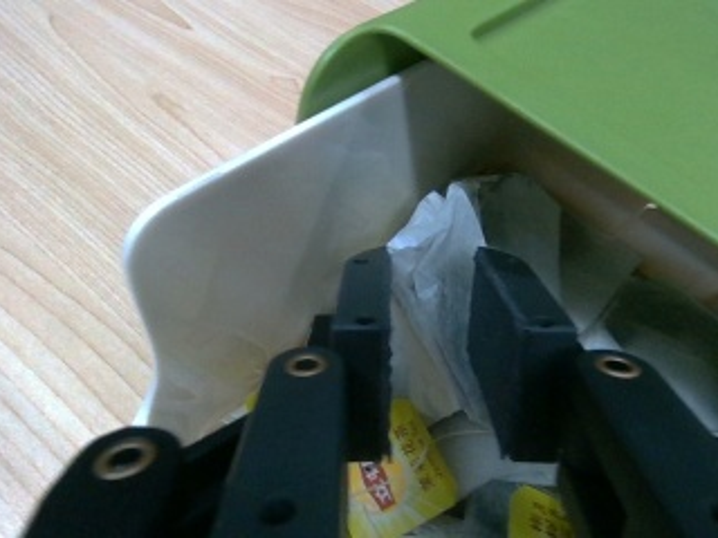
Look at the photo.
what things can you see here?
a white container with a green lid, some pale packets, yellow lipton tags, black gripper fingers and a wood-grain surface.
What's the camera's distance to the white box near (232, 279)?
Its depth is about 0.096 meters.
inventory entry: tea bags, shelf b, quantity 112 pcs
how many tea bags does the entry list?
the entry lists 112 pcs.
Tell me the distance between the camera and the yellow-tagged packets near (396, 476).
Somewhere near 0.119 meters.
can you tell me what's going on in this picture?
a black two-fingered gripper is reaching into an open container of what look like tea bags, with its fingers on either side of a crumpled white packet.
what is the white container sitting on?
it's sitting on a light wood-grain surface.
